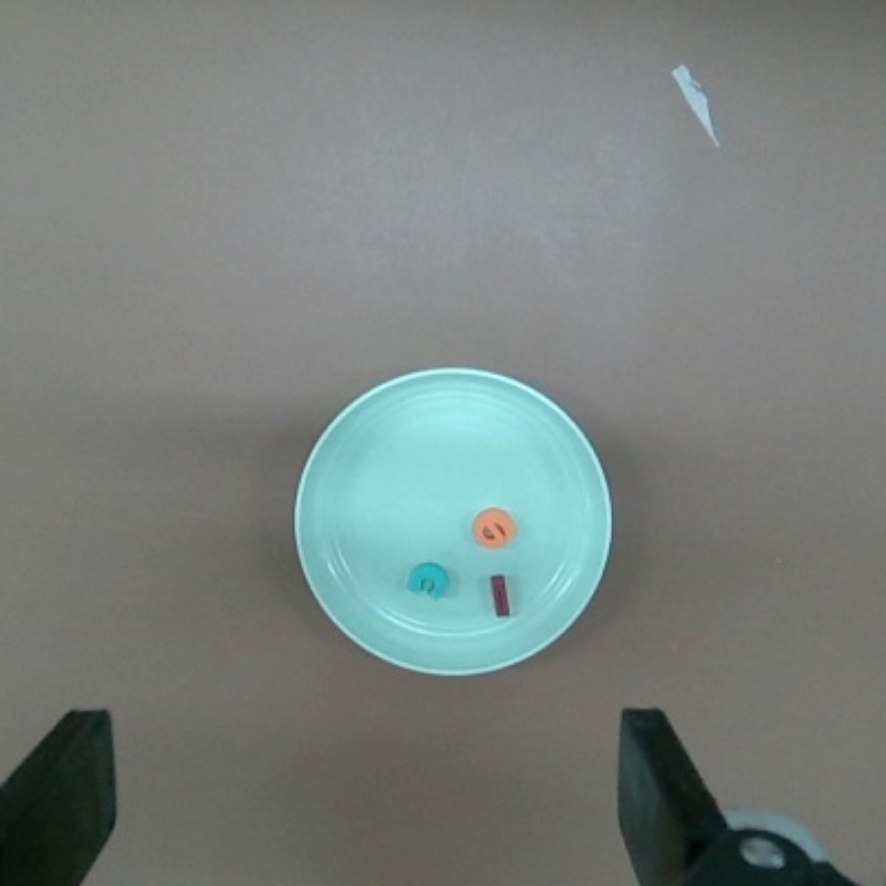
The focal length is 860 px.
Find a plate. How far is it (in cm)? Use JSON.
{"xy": [452, 503], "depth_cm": 55.2}
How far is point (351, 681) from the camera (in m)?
0.575
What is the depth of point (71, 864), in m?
0.132
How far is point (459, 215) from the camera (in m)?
0.533
